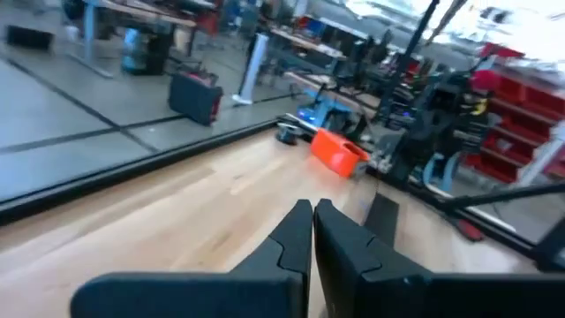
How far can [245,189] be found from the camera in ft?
1.622

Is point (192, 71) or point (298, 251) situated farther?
point (192, 71)

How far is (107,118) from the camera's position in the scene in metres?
2.285

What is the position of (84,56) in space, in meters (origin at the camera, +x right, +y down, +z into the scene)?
(-2.302, -1.203, 3.256)

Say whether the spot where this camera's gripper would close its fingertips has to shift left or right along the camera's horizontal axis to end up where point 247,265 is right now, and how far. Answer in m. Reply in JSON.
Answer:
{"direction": "left", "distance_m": 0.018}

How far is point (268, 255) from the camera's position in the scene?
0.063 m

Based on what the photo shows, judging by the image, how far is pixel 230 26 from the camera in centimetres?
470.2

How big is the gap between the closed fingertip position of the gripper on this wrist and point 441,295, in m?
0.075

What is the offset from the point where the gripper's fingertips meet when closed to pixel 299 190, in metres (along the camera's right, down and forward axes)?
(0.020, 0.037, 0.449)

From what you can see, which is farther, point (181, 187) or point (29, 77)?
point (29, 77)

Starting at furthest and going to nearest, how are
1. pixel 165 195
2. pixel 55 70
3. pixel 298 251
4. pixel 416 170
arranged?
pixel 55 70
pixel 416 170
pixel 165 195
pixel 298 251

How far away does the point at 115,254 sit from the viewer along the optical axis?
296 mm

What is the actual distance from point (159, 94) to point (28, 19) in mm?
1766

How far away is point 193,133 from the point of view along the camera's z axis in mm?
2609

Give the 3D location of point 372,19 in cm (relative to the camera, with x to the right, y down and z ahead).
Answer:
(125.6, -201.1, 403.6)

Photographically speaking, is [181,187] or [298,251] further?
[181,187]

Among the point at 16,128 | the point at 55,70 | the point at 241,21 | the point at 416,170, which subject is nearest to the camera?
the point at 416,170

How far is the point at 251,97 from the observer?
12.529ft

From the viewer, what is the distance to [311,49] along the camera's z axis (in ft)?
13.162

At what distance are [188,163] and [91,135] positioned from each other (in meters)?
1.938

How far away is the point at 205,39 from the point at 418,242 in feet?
16.263

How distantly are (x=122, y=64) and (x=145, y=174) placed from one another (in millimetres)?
3818

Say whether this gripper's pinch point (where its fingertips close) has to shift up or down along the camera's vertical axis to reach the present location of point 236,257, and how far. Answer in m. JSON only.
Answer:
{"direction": "down", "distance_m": 0.099}

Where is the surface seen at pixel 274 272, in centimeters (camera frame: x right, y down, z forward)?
(-0.2, 2.1, 5.5)

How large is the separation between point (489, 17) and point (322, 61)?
2.100 m

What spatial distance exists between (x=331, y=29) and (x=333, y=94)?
8.506 ft

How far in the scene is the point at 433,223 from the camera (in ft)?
2.120
